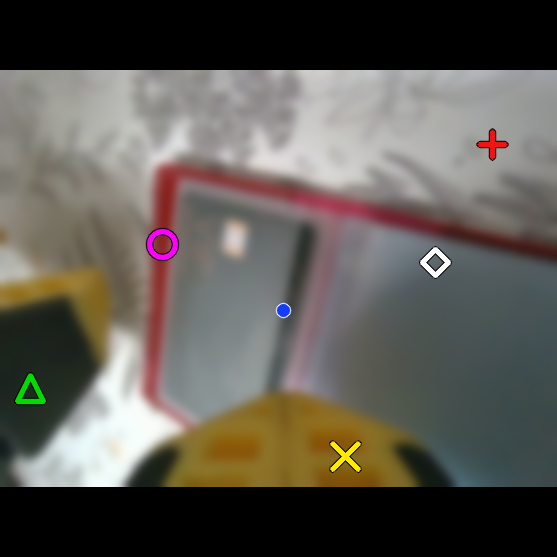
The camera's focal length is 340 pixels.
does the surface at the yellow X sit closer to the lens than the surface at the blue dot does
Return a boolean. True
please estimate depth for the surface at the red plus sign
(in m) 0.078 m
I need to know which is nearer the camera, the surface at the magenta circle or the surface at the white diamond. The surface at the white diamond
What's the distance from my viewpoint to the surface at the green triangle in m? 0.109 m
